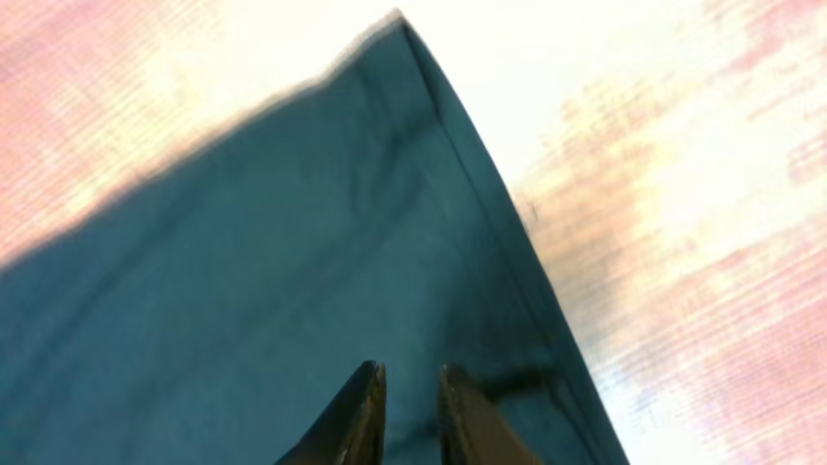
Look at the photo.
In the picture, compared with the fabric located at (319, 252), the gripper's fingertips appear lower.
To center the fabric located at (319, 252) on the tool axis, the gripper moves 0.045 m to the left and 0.025 m down.
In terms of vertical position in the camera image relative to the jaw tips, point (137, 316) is further up.
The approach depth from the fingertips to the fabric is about 0.113 m.
